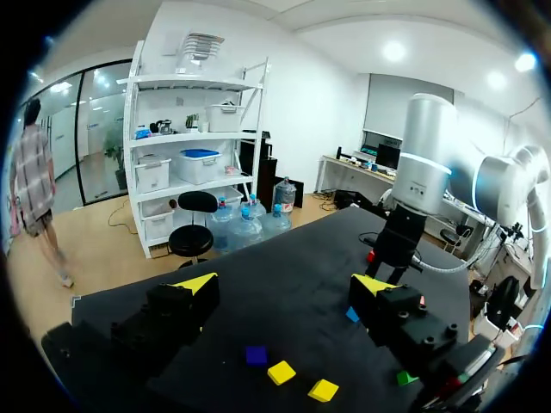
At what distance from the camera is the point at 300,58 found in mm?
1778

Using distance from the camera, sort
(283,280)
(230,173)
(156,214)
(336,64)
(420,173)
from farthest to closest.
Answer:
(336,64) → (230,173) → (156,214) → (283,280) → (420,173)

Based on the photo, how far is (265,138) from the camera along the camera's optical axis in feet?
6.240

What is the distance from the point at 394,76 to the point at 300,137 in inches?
86.84

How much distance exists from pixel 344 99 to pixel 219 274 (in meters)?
3.137

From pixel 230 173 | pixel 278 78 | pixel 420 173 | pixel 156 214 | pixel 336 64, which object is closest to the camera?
pixel 420 173

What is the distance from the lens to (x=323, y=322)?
0.985 ft

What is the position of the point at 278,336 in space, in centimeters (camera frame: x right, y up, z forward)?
(-0.9, -22.3, 26.4)

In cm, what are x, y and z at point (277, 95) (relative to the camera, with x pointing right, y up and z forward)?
(-7.4, 140.8, 189.3)

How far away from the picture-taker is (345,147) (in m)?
2.945

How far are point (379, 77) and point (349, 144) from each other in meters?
1.496

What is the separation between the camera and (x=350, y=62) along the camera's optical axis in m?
2.098

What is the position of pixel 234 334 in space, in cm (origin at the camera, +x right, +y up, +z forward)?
(-8.6, -21.7, 25.5)

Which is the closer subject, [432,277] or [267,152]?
[432,277]

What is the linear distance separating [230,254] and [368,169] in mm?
2476

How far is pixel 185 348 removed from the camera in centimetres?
20.2

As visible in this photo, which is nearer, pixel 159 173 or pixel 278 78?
pixel 159 173

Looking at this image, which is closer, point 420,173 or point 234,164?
point 420,173

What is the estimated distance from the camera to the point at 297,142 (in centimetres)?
235.6

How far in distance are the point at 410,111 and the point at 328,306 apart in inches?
15.91

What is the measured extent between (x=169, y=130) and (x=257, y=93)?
1066mm

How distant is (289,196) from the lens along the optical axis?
7.051ft

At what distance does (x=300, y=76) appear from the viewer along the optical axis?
1.920 meters
